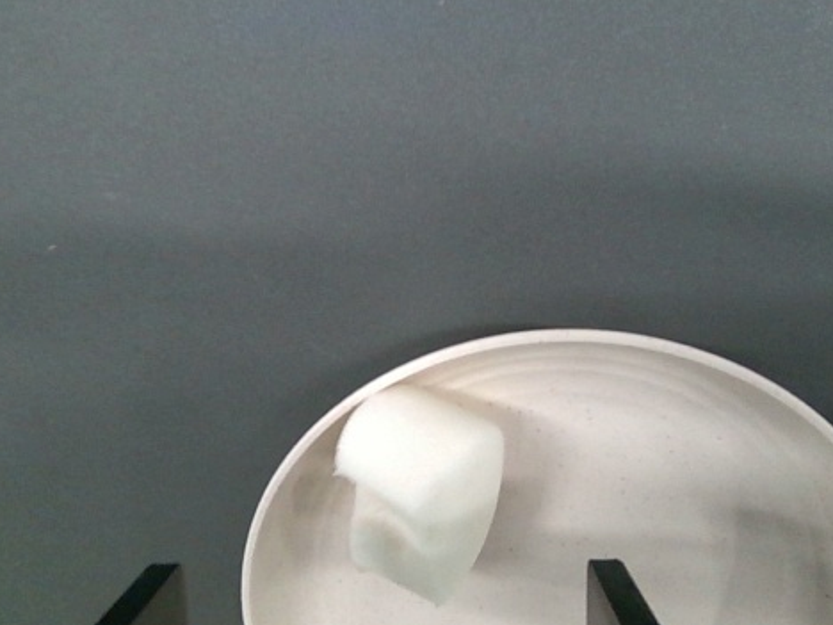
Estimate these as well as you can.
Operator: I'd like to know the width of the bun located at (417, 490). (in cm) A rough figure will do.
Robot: 5cm, roughly.
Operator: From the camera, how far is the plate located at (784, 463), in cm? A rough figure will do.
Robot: 20cm or so.
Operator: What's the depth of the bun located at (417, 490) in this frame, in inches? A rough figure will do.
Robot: I'd estimate 7in.
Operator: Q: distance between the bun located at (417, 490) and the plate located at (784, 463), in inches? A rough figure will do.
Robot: Looks like 4in.
